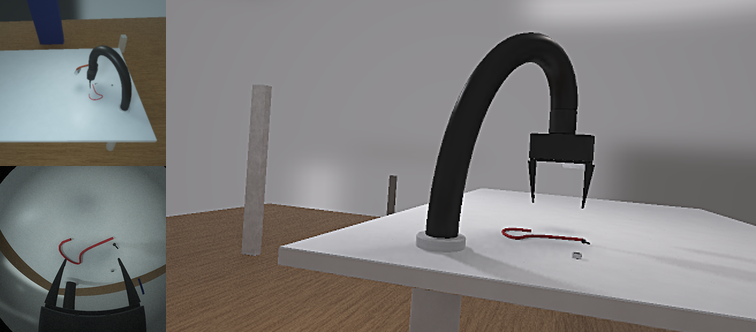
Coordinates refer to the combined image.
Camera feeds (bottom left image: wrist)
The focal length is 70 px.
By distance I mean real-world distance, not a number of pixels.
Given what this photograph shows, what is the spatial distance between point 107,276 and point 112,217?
0.979ft

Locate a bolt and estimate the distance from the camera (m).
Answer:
(114,244), 0.187 m

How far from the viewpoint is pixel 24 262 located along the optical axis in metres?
1.932

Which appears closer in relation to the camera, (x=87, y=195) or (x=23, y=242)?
(x=87, y=195)

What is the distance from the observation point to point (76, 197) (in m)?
0.124

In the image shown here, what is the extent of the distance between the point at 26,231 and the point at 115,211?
280 millimetres

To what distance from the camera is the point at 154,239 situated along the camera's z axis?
0.157 meters

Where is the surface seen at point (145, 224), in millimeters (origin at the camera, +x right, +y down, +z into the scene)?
(180, -74, 136)

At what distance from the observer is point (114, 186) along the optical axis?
9.5 cm

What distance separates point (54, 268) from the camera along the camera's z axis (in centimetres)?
31.1

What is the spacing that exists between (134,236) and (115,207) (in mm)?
107

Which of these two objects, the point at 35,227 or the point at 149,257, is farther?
the point at 149,257

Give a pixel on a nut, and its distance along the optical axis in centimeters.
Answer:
(112, 270), 27.3 centimeters

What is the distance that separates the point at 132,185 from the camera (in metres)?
0.082

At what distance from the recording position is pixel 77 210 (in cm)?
14.3

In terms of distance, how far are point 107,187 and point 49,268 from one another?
15.15 inches

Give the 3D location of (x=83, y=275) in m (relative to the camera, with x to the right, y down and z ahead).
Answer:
(0.003, 0.132, 0.330)

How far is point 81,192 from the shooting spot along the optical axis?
0.116 m

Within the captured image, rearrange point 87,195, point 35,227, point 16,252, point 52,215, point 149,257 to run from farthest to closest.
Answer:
point 16,252 → point 149,257 → point 35,227 → point 52,215 → point 87,195
